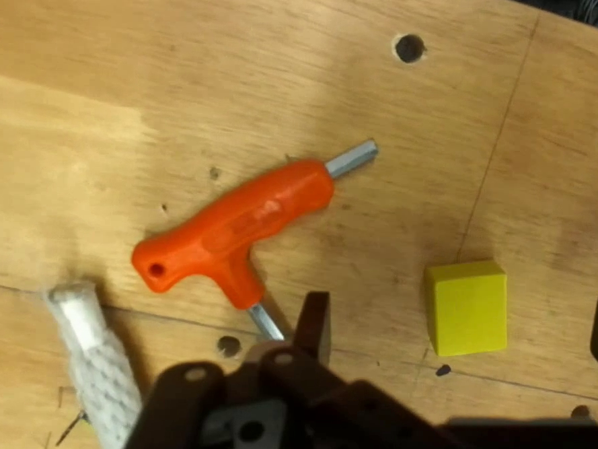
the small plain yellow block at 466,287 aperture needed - 0.029 meters
